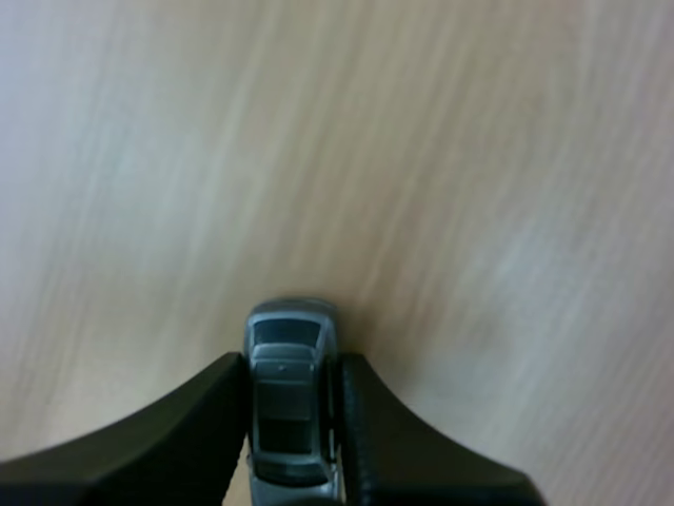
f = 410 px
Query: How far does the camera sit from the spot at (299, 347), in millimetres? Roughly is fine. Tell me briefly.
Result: The camera sees the spot at (299, 347) at a depth of 103 mm.
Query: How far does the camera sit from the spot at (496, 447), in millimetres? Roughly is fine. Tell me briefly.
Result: The camera sees the spot at (496, 447) at a depth of 123 mm.
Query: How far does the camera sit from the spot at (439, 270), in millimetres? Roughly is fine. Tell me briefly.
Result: The camera sees the spot at (439, 270) at a depth of 116 mm.
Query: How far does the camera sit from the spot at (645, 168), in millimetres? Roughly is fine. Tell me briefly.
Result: The camera sees the spot at (645, 168) at a depth of 108 mm.
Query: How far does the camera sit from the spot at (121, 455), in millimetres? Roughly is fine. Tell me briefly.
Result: The camera sees the spot at (121, 455) at a depth of 60 mm.
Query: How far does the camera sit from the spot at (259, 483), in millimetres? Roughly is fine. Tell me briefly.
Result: The camera sees the spot at (259, 483) at a depth of 107 mm.
